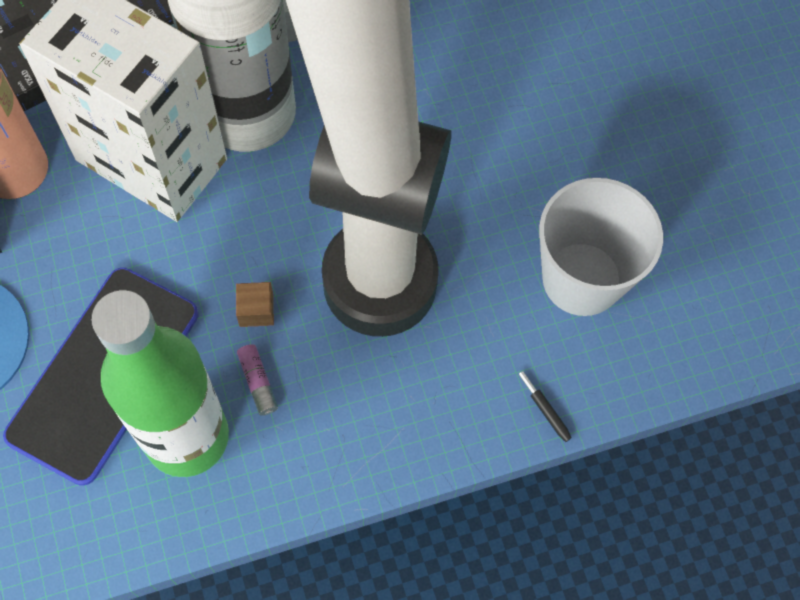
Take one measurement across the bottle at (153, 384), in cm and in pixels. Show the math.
Actual span ≈ 5.8 cm
Edge pixels: (109, 403), (202, 363)
Span in the image = √((202 - 109)² + (403 - 363)²) = 101 px
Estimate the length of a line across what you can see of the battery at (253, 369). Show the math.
Actual span ≈ 5.2 cm
Edge pixels: (245, 346), (269, 413)
Span in the image = √((269 - 245)² + (413 - 346)²) = 71 px
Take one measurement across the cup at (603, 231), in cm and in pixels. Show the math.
Actual span ≈ 9.1 cm
Edge pixels: (544, 283), (643, 197)
Span in the image = √((643 - 544)² + (283 - 197)²) = 131 px
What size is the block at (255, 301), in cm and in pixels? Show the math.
Actual span ≈ 3.0 cm
Edge pixels: (255, 283), (255, 325)
Span in the image = 325 - 283 = 42 px
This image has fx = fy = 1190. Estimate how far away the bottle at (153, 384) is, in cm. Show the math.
Depth = focal length × actual span / span in the image = 1190 × 5.8 / 101 = 68.3 cm
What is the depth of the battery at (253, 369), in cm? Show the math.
Depth = focal length × actual span / span in the image = 1190 × 5.2 / 71 = 87.2 cm
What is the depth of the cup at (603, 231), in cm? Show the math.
Depth = focal length × actual span / span in the image = 1190 × 9.1 / 131 = 82.7 cm
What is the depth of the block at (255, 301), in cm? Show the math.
Depth = focal length × actual span / span in the image = 1190 × 3.0 / 42 = 85.0 cm
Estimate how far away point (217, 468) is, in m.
0.829
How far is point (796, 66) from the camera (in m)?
0.960
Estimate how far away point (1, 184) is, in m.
0.876
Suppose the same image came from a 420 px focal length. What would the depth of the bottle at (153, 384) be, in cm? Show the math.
Depth = focal length × actual span / span in the image = 420 × 5.8 / 101 = 24.1 cm
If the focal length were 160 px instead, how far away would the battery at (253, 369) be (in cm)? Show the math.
Depth = focal length × actual span / span in the image = 160 × 5.2 / 71 = 11.7 cm
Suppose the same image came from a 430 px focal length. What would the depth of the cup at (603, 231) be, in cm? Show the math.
Depth = focal length × actual span / span in the image = 430 × 9.1 / 131 = 29.9 cm
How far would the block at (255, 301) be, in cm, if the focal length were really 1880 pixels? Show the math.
Depth = focal length × actual span / span in the image = 1880 × 3.0 / 42 = 134.3 cm
